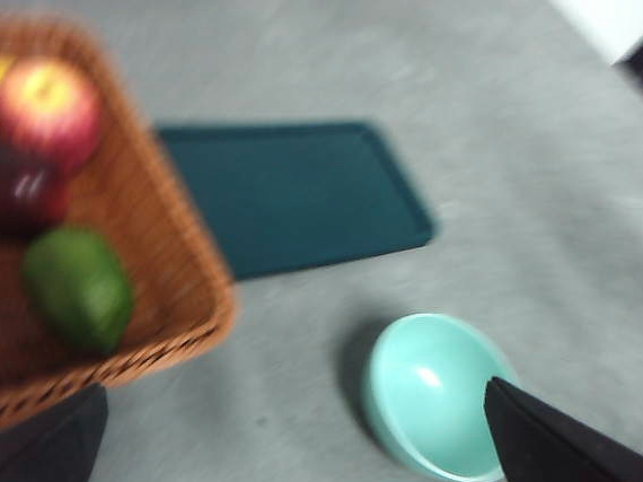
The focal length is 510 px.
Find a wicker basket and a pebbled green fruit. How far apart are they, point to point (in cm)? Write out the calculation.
Wicker basket: pixel (0, 367), depth ≈ 31.2 cm
Pebbled green fruit: pixel (78, 285), depth ≈ 29.3 cm
Offset in the image plane ≈ 7.5 cm
Depth offset = 31.2 − 29.3 = 1.9 cm
Distance = √(offset in the image plane² + depth offset²) = √(7.5² + 1.9²) = 7.7 cm
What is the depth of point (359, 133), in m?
0.56
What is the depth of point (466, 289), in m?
0.50
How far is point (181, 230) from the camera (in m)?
0.36
